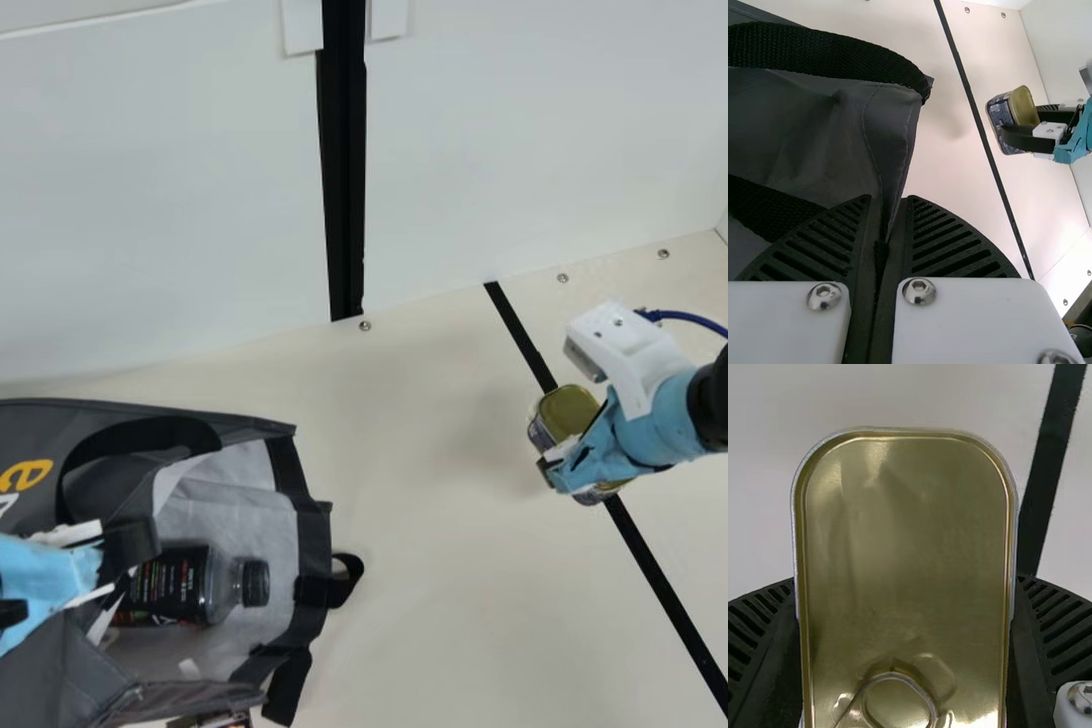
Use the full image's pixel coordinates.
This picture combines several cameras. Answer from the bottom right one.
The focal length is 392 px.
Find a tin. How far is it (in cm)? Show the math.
Pixel: (901, 535)
Opposite edges: (797, 612), (1011, 612)
Size in the image = 1011 - 797 = 214 px
Physical size ≈ 5.2 cm
Distance = focal length · physical size / size in the image = 392 · 5.2 / 214 = 9.5 cm
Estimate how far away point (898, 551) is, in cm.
9.3
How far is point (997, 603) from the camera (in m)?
0.094
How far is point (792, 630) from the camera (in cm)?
9.1
